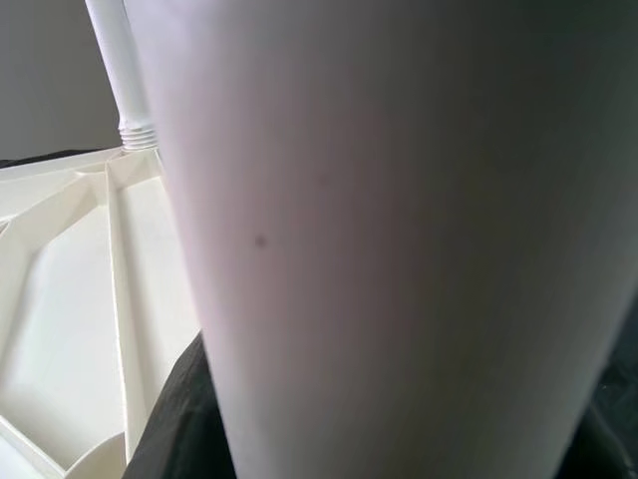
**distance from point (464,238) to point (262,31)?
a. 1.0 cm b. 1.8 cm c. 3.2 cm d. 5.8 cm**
c.

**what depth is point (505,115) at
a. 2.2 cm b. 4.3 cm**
b.

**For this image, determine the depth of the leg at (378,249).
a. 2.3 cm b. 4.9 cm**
b.

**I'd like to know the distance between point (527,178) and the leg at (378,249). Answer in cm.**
1.9 cm

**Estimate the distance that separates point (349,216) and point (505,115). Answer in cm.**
2.0 cm

